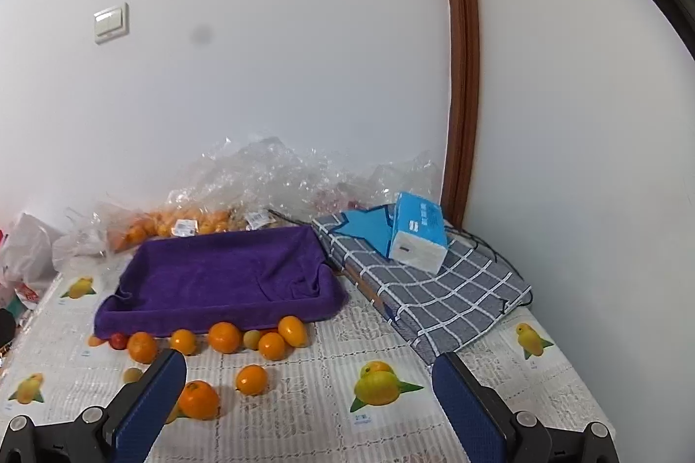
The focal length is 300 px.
1. Do you know how wide the bright orange located at column 222, row 335 is in cm? Tell me briefly.
4.1 cm, roughly.
2. Which of the blue-and-white box located at column 418, row 245 and the grey checked cloth located at column 443, row 311 is the camera farther from? Tell me briefly.
The blue-and-white box lies farther out.
3. quick check: the bright orange located at column 222, row 335 or the purple towel-lined tray located at column 249, row 280 closer to cam? Tell me briefly.
Should be the bright orange.
